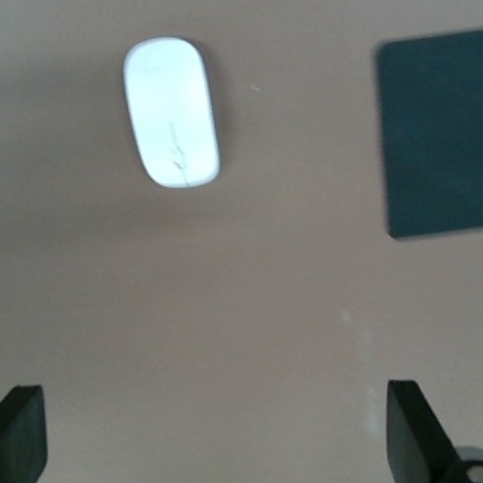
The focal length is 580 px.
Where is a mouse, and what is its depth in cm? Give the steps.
Pixel: (166, 75)
Edges: (158, 37), (183, 187)
Apparent span = sqrt((183 - 158)^2 + (187 - 37)^2) = 152 px
Actual span: about 11.5 cm
Depth = focal length * actual span / apparent span = 580 * 11.5 / 152 = 43.9 cm
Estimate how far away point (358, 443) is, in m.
0.553
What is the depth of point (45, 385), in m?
0.528
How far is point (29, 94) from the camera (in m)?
0.437
